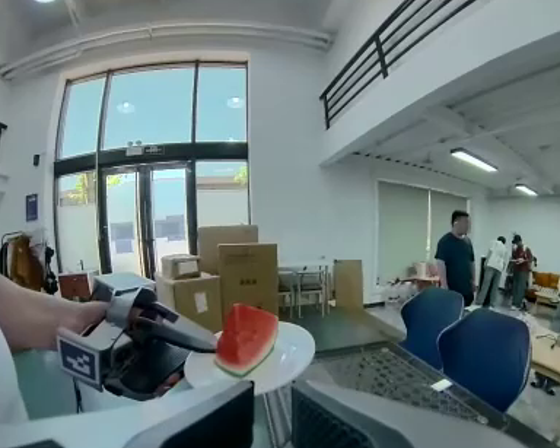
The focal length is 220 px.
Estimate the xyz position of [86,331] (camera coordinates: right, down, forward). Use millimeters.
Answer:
(-217, 108, 175)

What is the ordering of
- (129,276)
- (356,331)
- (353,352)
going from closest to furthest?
(129,276) < (353,352) < (356,331)

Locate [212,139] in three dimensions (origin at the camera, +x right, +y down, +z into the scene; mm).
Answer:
(-1178, -1536, 3863)

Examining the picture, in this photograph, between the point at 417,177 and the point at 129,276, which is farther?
the point at 417,177

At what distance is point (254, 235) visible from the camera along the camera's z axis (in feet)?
9.037

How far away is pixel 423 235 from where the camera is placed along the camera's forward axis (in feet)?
15.242

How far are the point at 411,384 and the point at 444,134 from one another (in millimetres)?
3532

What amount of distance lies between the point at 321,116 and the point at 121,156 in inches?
142.87

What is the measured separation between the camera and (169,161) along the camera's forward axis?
3.626 meters

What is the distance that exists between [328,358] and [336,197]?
139.55 inches

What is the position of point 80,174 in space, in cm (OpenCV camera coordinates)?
(-354.7, -109.9, 323.5)

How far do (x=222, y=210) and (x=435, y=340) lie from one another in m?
3.562

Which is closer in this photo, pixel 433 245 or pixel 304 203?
pixel 304 203

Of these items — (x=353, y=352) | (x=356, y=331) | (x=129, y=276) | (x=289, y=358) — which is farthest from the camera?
(x=356, y=331)

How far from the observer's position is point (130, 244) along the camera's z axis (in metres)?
3.390

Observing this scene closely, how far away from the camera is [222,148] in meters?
3.870

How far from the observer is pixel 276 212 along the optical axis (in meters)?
3.810

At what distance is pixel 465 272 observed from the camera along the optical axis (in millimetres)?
2095

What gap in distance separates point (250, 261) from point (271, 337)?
1.917 metres

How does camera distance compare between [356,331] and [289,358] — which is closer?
[289,358]

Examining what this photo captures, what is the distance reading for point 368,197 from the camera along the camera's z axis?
4.213m

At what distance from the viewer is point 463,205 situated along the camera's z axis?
5.116 metres

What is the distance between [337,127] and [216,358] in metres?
3.569
